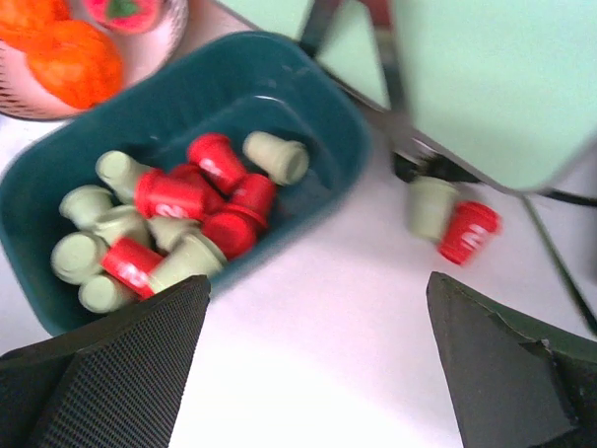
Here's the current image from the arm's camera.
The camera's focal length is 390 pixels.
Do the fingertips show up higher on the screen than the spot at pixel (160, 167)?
No.
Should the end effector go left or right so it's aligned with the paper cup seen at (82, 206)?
Easy: left.
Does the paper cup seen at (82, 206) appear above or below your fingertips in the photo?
The paper cup seen at (82, 206) appears above the fingertips in the photo.
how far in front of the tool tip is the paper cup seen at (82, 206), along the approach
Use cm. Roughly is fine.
Still 12 cm.
